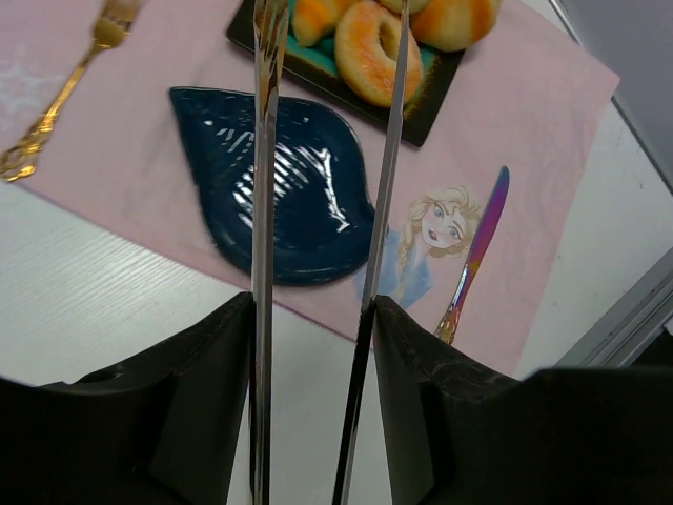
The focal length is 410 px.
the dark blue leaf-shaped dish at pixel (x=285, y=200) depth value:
0.355 metres
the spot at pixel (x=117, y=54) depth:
0.354 metres
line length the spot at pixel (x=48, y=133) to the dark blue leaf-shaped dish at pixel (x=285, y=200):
0.202 metres
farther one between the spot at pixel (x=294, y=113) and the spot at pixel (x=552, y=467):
the spot at pixel (x=294, y=113)
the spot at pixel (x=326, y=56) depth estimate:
0.388 metres
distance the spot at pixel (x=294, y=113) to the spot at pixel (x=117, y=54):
0.162 metres
